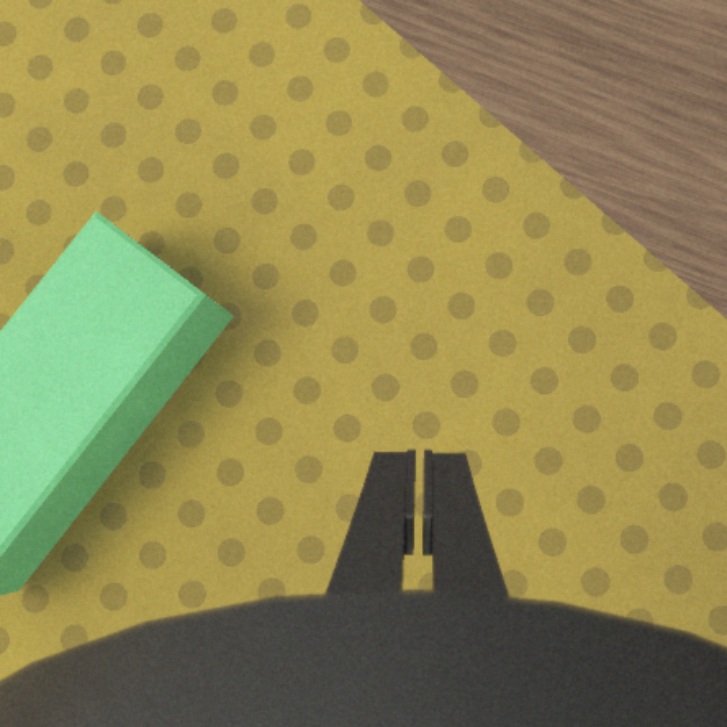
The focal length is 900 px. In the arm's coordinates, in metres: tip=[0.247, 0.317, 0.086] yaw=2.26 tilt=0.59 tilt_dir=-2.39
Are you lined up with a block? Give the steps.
Block: pixel (48, 413)
Where the gripper would land: (440, 477)
Offset right in the picture ≈ -0.094 m
Offset up in the picture ≈ 0.014 m
Picture right, in the arm's axes = (cos(yaw), sin(yaw)) = (cos(2.26), sin(2.26)) = (-0.636, 0.772)
Picture up, in the arm's axes = (-sin(yaw), cos(yaw)) = (-0.772, -0.636)
Move = offset right · picture right + offset up · picture up = -0.094 · (-0.636, 0.772) + 0.014 · (-0.772, -0.636) = (0.049, -0.081) m
Target = tip + move = (0.247, 0.317) + (0.049, -0.081) = (0.296, 0.236) m
Distance to move = √(0.049² + (-0.081)²) = 0.095 m
Lined up (within 0.02 m)? 0.095 ≥ 0.02, so no
